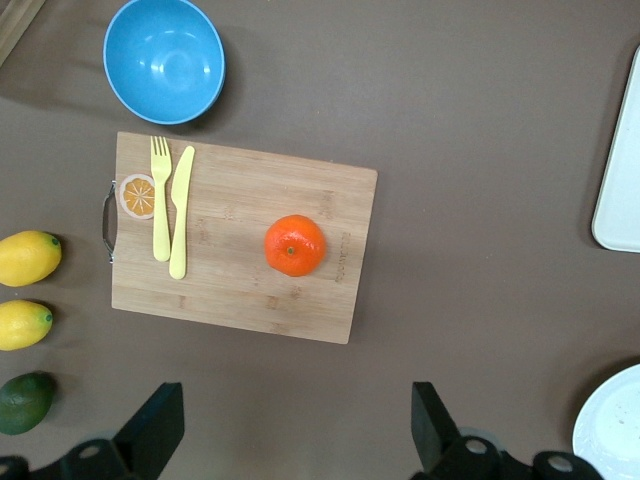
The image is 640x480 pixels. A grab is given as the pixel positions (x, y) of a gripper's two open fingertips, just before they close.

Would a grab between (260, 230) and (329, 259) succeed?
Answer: Yes

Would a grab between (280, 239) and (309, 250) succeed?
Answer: No

